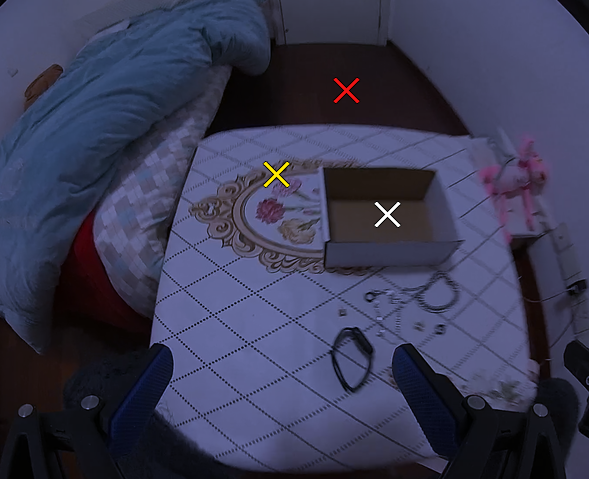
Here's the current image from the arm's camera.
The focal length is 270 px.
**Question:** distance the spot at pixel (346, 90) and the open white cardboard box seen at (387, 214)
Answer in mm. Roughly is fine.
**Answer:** Taking depth into account, the spot at pixel (346, 90) and the open white cardboard box seen at (387, 214) are 1286mm apart.

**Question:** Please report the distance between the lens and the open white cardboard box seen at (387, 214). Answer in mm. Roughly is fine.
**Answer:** The camera's distance to the open white cardboard box seen at (387, 214) comes out to 389mm.

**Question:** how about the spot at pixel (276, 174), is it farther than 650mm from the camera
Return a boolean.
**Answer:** false

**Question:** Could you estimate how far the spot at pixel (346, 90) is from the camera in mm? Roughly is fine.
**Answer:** Judging by eye, the spot at pixel (346, 90) is 1361mm from the camera.

